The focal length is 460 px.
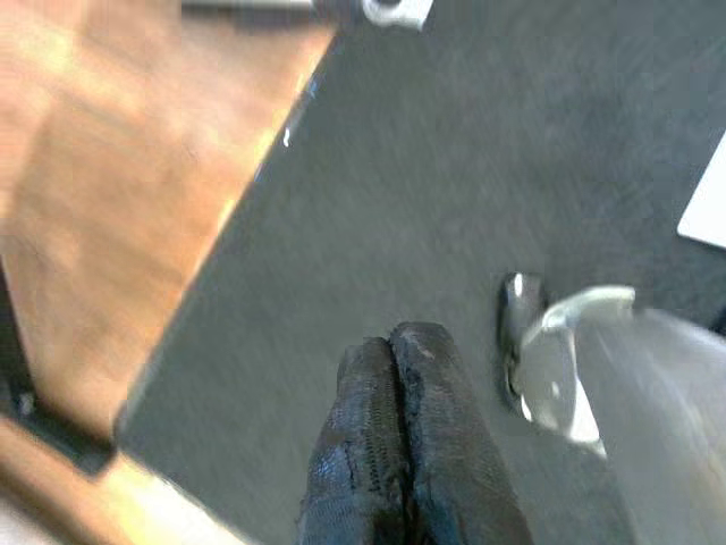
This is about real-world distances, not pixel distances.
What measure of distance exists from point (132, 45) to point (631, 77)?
0.700 m

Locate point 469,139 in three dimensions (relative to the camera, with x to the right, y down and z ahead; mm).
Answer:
(131, -176, 607)

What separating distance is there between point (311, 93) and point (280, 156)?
95 mm

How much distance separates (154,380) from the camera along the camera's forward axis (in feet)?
2.290

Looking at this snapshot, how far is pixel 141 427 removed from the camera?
2.316ft

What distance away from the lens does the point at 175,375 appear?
69.4 centimetres

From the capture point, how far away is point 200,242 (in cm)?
68.3

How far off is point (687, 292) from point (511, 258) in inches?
8.48

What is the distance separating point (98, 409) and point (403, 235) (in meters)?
0.544

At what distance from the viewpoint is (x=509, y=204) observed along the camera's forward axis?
0.608 metres

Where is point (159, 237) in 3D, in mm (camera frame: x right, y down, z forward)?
(-315, -53, 695)

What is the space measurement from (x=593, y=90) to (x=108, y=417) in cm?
83.5

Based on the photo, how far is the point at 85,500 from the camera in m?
0.750

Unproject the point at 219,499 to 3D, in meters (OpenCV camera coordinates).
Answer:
(-0.223, 0.336, 0.689)

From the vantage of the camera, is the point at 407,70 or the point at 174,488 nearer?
the point at 407,70

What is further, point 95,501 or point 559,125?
point 95,501

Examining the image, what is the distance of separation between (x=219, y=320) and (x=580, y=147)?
0.547m

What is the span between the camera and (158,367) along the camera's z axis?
0.697m

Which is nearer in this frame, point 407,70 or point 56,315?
point 407,70

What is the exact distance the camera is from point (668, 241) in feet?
1.893

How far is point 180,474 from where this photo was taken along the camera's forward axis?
706 millimetres
